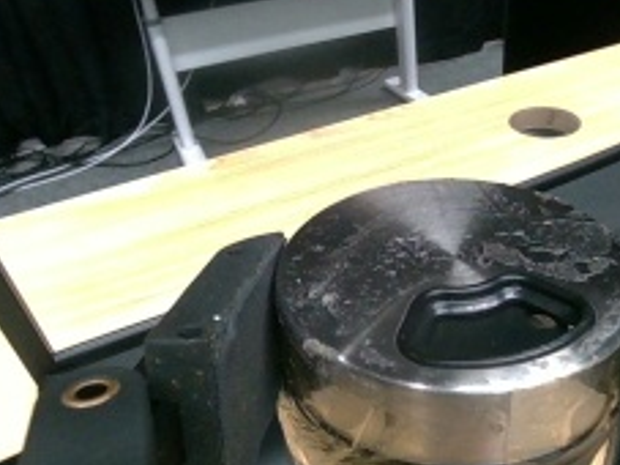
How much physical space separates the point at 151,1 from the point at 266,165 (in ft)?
5.010

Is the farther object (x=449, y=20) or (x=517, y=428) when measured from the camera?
(x=449, y=20)

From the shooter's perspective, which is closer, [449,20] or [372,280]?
[372,280]

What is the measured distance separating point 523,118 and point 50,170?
5.859 feet

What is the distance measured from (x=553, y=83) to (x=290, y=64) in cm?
190.9

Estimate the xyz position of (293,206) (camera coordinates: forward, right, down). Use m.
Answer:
(0.335, -0.008, -0.014)

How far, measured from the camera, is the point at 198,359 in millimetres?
70

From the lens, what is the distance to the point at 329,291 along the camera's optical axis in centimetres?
8.1

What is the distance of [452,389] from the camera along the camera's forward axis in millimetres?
64

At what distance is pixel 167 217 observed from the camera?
0.346 metres

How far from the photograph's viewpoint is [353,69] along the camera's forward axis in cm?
231.8

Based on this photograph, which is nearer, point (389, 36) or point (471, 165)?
point (471, 165)

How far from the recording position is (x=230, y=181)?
37.1 centimetres

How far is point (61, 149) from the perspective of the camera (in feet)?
6.664

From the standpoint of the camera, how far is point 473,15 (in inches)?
89.29

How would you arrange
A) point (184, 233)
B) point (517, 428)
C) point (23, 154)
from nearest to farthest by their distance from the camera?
point (517, 428) → point (184, 233) → point (23, 154)

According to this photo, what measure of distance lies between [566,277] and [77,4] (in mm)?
2067

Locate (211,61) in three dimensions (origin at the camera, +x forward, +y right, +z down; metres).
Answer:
(1.841, -0.286, -0.510)

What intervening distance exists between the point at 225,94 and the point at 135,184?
1921 millimetres

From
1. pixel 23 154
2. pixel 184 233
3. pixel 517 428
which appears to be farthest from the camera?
pixel 23 154

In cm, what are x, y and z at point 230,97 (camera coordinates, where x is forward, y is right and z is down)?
(227.4, -28.4, -50.1)

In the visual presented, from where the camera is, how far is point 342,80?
2.328m

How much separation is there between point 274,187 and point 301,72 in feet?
6.585
